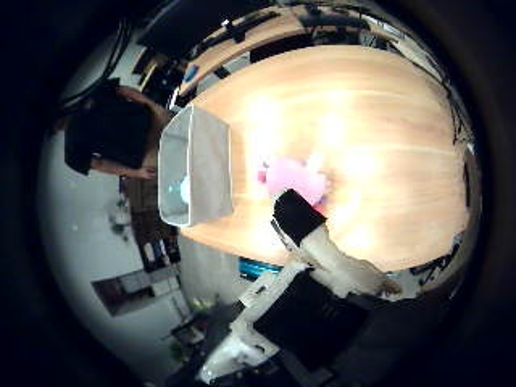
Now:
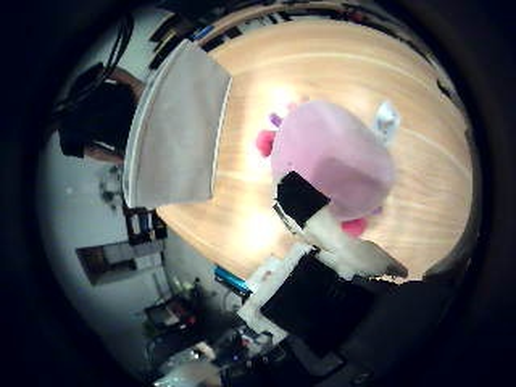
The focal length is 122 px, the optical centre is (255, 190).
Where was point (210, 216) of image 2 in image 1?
[233, 226]
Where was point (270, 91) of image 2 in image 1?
[258, 138]
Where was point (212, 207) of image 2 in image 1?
[233, 219]
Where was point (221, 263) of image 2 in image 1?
[245, 256]
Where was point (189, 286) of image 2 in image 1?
[210, 303]
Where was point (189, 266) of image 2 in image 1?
[207, 284]
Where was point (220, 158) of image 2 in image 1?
[233, 186]
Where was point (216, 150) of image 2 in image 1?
[230, 181]
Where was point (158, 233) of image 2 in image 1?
[173, 257]
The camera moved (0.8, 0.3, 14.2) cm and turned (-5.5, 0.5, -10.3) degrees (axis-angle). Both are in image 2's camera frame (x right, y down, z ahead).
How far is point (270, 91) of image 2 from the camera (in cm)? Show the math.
Same point in image 1: (258, 138)
Lens distortion: too large to triangulate
Estimated depth ≈ 18.7 cm
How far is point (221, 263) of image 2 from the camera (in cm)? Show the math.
Same point in image 1: (245, 256)
Lens distortion: too large to triangulate
Estimated depth ≈ 25.0 cm
